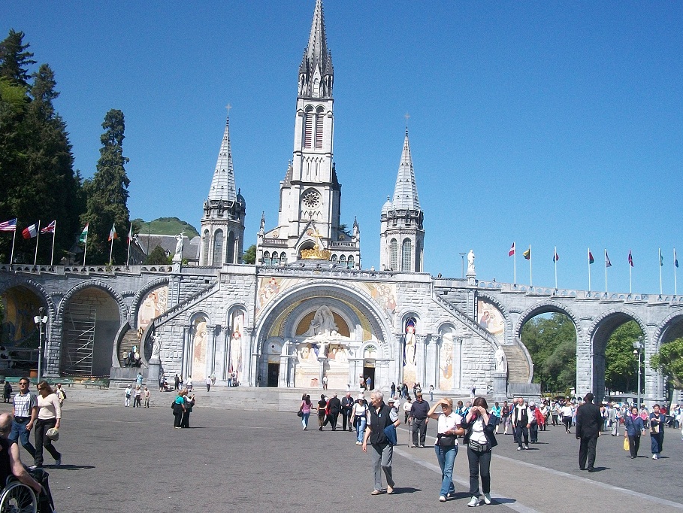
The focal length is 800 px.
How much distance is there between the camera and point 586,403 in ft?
48.7

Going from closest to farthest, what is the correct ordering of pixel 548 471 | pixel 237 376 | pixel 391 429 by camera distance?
pixel 391 429 → pixel 548 471 → pixel 237 376

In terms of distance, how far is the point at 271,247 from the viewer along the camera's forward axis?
242 ft

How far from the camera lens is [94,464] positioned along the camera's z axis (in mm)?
13412

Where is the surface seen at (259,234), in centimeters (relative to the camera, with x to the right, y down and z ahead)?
(-799, -216, 7775)

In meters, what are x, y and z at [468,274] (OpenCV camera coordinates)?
(7.93, 1.15, 49.79)

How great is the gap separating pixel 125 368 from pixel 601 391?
29502mm

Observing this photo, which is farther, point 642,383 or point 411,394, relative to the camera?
point 642,383

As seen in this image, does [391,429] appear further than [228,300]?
No

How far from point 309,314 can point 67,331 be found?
1459cm

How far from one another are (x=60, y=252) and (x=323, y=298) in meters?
18.1

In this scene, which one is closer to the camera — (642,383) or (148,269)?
(148,269)

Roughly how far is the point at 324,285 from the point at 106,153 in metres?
27.2

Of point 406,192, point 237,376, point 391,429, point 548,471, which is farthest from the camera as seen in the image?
point 406,192

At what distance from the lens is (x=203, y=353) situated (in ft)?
146

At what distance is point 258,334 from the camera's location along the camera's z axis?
4515cm

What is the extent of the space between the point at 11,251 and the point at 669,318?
3856 cm

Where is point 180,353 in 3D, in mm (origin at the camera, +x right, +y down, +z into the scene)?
(-8899, 5344, 44121)

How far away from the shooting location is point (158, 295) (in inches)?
1890

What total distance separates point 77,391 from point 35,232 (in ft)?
34.6

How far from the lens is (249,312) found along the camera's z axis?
4512cm

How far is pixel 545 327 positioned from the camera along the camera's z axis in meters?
79.6

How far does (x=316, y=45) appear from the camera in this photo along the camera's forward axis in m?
74.6
